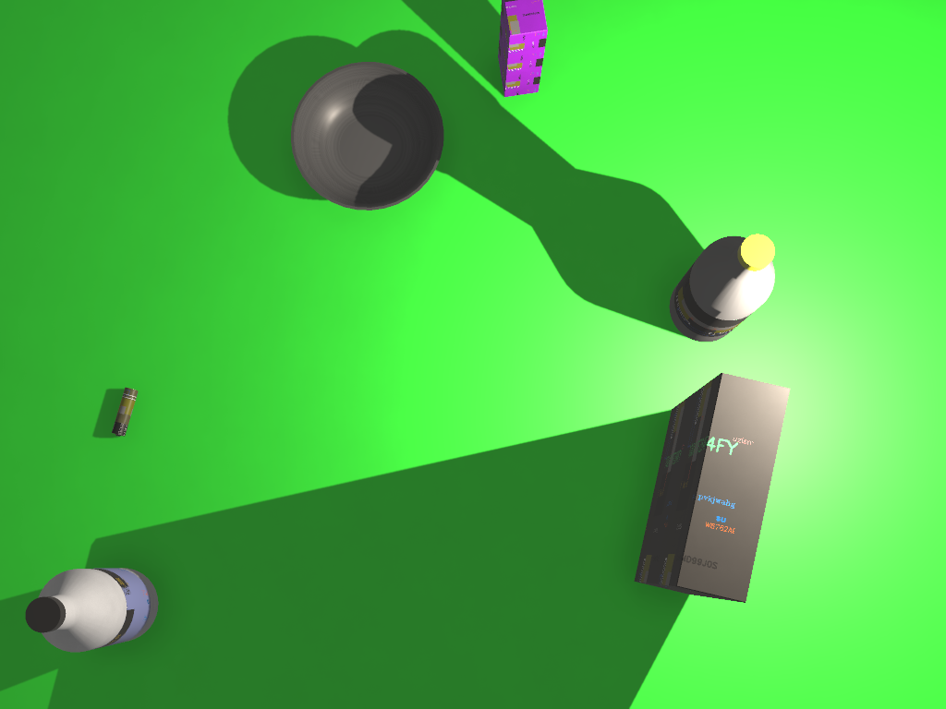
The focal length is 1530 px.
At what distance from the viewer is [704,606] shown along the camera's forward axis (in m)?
1.600

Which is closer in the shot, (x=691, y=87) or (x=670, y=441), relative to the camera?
(x=670, y=441)

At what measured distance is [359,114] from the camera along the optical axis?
166.4 centimetres

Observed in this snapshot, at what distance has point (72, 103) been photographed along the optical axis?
5.476 feet

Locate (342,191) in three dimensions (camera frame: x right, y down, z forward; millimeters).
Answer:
(-140, -174, 1639)

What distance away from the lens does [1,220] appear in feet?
5.418

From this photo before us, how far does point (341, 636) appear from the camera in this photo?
159.4 cm

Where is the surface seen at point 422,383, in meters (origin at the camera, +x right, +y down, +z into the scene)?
(-0.054, 0.031, 1.630)

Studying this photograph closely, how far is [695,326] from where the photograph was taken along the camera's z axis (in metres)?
1.569

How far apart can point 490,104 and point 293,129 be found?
218mm

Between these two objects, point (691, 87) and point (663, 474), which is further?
point (691, 87)

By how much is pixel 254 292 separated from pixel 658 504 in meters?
0.483

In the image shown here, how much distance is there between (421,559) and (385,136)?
0.457m

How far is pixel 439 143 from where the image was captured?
1.621 meters

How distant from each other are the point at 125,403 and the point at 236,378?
11.9 cm

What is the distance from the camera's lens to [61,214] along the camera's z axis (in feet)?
5.422
